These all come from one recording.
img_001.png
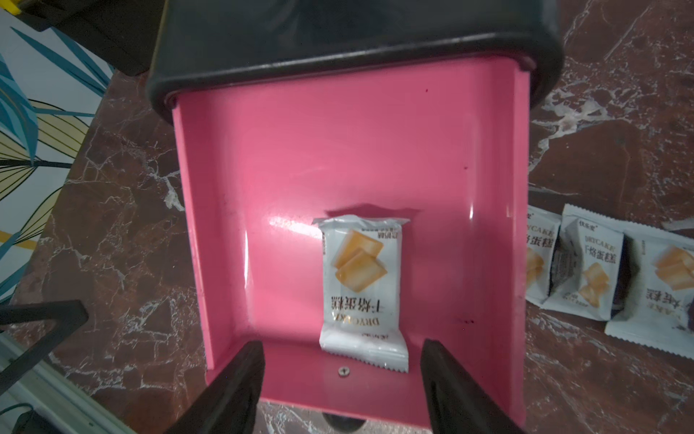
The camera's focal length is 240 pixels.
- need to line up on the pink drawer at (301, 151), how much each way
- Move 2.6 cm left and 5.2 cm up to align with the pink drawer at (301, 151).
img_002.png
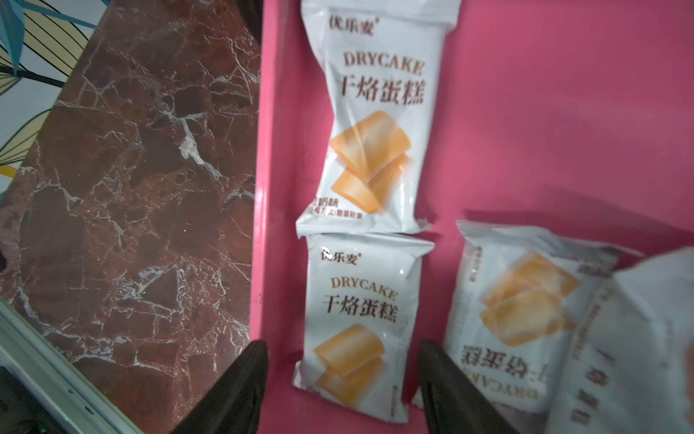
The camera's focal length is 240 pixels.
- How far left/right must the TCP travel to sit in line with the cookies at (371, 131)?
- Best guess: 1.0 cm right.
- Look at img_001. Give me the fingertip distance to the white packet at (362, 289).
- Around 4.6 cm, I'd say.
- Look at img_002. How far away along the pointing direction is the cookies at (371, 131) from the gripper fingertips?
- Approx. 2.7 cm.
